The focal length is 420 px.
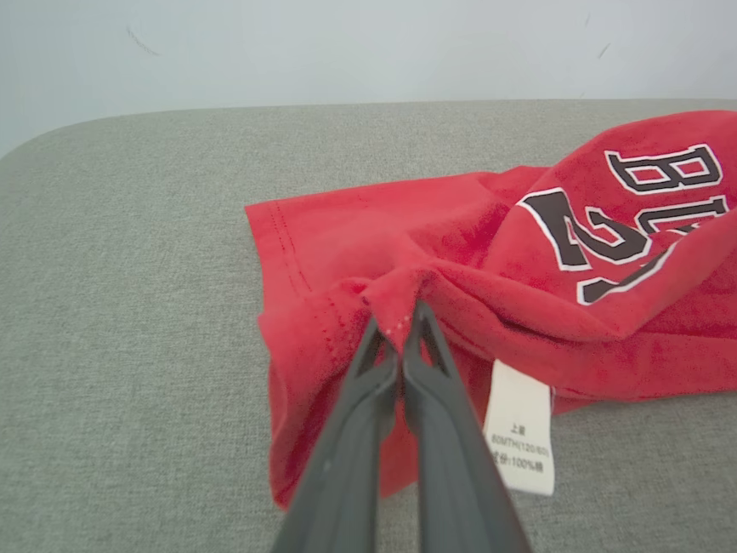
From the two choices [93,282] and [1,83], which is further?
[1,83]

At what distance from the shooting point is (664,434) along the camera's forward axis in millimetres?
153

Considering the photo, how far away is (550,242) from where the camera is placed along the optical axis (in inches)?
6.88

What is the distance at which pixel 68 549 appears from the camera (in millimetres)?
144

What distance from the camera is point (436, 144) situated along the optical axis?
0.30 metres

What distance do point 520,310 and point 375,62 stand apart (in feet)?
1.54

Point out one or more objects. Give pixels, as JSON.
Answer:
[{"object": "white care label", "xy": [519, 428]}]

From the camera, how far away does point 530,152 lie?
283 millimetres

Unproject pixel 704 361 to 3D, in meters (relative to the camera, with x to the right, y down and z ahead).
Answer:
(0.135, 0.034, 0.157)

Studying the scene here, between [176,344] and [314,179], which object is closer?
[176,344]

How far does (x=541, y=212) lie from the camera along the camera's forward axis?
7.27 inches

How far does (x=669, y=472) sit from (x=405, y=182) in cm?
18.3

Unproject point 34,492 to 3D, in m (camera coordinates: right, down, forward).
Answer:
(-0.123, 0.079, 0.155)

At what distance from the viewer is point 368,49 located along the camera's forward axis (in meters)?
0.49

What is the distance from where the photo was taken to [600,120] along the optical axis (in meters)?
0.33

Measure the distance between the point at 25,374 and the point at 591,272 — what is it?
25.0 cm

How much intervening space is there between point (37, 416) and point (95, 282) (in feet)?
0.24

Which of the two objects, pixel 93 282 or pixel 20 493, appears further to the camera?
pixel 93 282
